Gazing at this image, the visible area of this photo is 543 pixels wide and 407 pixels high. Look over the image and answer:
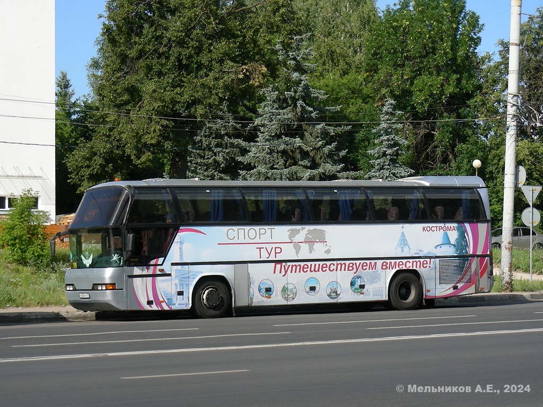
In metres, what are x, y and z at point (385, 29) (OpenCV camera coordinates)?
(8.55, -13.05, 56.34)

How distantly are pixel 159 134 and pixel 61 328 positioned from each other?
80.4ft

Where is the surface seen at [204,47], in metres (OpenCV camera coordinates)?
(-3.49, -8.10, 39.03)

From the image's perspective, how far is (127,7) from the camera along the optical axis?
39344 millimetres

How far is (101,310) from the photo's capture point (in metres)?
17.4

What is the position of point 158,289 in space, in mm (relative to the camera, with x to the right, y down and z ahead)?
(-2659, 2011, 17609)

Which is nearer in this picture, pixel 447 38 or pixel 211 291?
pixel 211 291

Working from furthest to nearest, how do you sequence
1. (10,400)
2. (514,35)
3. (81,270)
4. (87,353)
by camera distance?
(514,35), (81,270), (87,353), (10,400)

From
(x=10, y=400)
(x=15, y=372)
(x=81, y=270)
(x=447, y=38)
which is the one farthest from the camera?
(x=447, y=38)

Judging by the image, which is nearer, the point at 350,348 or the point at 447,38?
the point at 350,348

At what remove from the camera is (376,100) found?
57000mm

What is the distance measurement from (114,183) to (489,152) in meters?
40.2

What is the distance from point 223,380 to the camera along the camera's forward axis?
8.66 m

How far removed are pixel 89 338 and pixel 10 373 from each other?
4.10m

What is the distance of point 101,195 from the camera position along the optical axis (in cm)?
1795

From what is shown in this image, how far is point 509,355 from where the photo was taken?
10.6 m

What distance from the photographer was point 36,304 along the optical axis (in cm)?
1917

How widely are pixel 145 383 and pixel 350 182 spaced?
12.4 m

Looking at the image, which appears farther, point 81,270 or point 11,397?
point 81,270

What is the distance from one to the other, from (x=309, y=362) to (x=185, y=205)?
8.67m

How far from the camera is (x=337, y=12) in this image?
72375mm

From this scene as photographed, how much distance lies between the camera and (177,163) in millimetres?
42438

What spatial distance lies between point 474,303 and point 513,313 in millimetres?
5264
